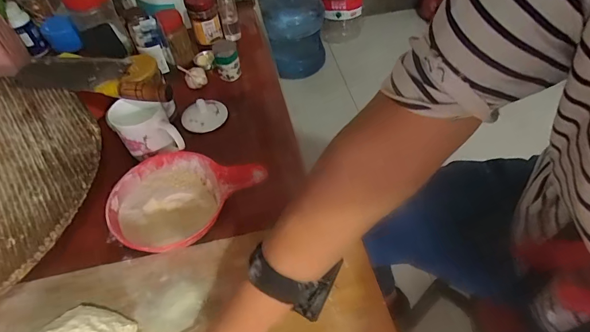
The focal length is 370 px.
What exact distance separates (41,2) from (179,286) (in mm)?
774

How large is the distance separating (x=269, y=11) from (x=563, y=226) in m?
1.330

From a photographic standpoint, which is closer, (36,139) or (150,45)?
(36,139)

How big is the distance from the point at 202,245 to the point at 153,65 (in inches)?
12.79

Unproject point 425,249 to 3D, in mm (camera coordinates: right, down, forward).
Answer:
(182, 116, 517)

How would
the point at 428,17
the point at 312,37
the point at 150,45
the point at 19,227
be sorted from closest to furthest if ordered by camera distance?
the point at 19,227
the point at 150,45
the point at 312,37
the point at 428,17

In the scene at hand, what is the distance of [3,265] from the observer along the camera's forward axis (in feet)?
1.342

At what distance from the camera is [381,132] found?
28.2 cm

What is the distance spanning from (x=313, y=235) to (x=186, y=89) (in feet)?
1.806

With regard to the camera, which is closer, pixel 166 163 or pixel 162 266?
pixel 162 266

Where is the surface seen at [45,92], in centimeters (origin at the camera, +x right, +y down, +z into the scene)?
(-39.8, -11.7, 60.4)

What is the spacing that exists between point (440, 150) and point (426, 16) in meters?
1.758

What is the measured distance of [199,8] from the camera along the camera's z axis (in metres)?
0.779

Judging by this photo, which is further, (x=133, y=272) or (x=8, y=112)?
(x=8, y=112)

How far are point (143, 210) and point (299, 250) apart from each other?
12.94 inches

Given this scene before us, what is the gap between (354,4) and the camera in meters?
1.552

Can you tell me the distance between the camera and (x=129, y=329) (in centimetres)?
42.6

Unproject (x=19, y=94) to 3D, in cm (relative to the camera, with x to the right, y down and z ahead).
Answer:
(-44.3, -11.4, 60.9)

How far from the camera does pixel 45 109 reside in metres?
0.580

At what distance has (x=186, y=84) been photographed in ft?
2.504

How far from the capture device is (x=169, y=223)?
53.9 cm

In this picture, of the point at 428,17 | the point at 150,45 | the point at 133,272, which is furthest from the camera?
the point at 428,17

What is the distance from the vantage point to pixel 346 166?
0.948 feet
